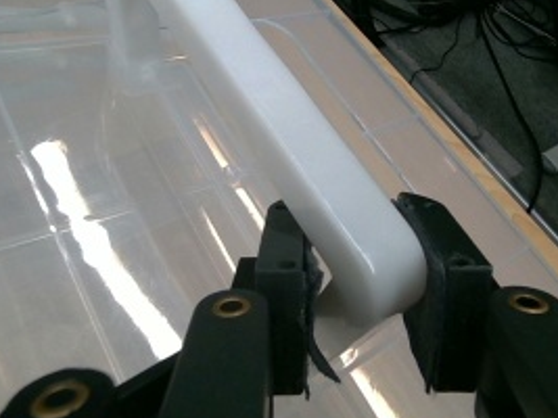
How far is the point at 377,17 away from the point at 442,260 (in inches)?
61.77

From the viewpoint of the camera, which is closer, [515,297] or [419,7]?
[515,297]

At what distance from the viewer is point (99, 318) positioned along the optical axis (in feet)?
0.84

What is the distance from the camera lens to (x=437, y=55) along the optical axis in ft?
4.72

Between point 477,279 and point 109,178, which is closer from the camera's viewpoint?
point 477,279

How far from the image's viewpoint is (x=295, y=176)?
9.3 centimetres

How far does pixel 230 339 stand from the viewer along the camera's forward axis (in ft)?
0.22

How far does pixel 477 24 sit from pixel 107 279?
1655 mm

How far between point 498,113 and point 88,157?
1343mm

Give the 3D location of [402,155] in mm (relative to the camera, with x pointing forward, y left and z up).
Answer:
(335, -93, 40)

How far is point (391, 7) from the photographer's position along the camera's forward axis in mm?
1488

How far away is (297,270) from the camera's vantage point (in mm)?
78

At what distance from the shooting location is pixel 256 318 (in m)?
0.07

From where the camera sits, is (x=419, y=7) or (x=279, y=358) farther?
(x=419, y=7)

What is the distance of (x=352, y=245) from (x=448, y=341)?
0.02 metres

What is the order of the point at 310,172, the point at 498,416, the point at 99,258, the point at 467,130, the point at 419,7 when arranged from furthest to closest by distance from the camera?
the point at 419,7 > the point at 467,130 > the point at 99,258 > the point at 310,172 > the point at 498,416

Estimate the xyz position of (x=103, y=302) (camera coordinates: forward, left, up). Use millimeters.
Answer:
(260, 96, -51)

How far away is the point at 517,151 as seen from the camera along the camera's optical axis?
1282 millimetres

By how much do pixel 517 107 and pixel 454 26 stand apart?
1.247 feet

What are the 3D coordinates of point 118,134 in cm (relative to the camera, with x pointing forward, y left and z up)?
(31.2, 10.7, 5.0)

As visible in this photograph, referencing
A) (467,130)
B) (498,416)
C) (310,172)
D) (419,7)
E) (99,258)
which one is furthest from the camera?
(419,7)

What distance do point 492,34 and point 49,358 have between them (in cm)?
169.8

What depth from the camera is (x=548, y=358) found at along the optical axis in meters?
0.06
